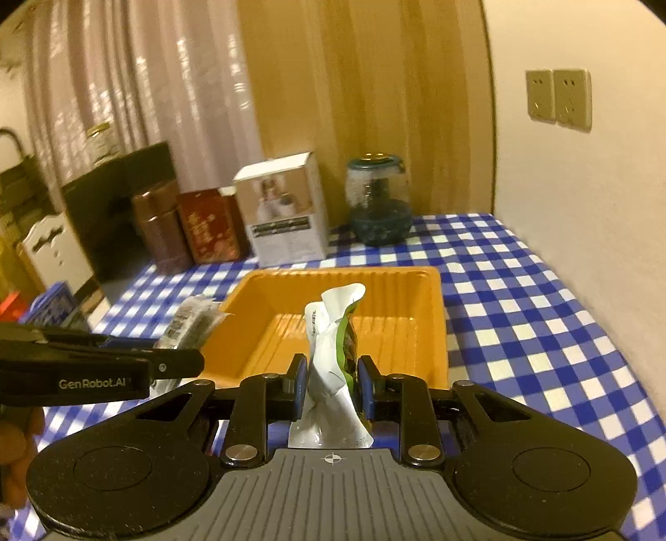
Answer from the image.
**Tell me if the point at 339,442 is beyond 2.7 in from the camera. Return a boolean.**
True

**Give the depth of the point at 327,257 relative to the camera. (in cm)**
Roughly 57.4 cm.

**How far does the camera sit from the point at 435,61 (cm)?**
Roughly 47.5 cm.

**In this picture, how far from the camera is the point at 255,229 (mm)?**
Roughly 548 mm.

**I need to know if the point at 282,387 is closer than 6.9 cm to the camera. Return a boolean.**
False

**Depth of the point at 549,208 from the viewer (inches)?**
Roughly 16.6 in.

